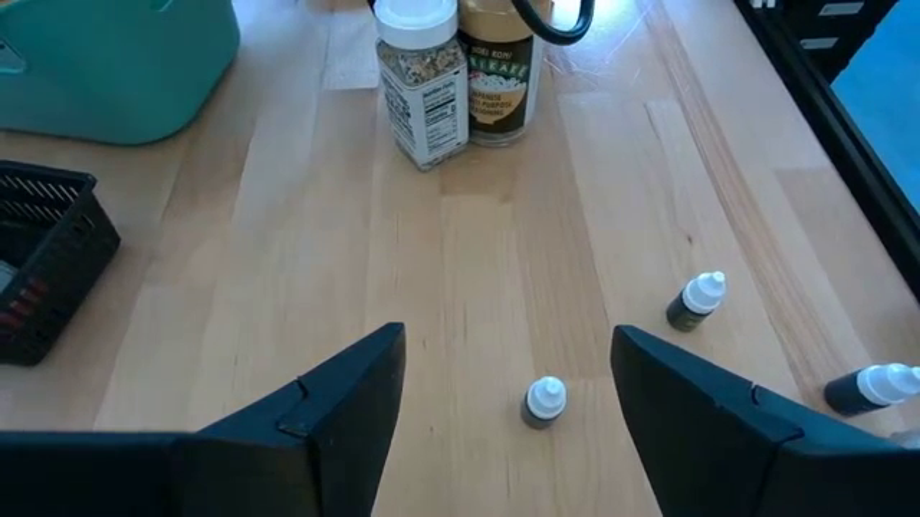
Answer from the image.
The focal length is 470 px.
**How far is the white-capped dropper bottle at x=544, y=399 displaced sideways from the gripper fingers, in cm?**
2.6 cm to the right

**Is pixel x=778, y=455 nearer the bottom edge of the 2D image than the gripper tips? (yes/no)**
yes

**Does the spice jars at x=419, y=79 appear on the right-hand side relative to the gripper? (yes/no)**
no

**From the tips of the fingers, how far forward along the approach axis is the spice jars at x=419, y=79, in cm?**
18.7 cm

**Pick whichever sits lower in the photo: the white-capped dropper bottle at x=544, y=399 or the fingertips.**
the white-capped dropper bottle at x=544, y=399

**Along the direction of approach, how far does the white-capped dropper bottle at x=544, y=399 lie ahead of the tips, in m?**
0.082 m

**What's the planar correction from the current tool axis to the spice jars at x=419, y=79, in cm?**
3.7 cm to the left, 6.3 cm up

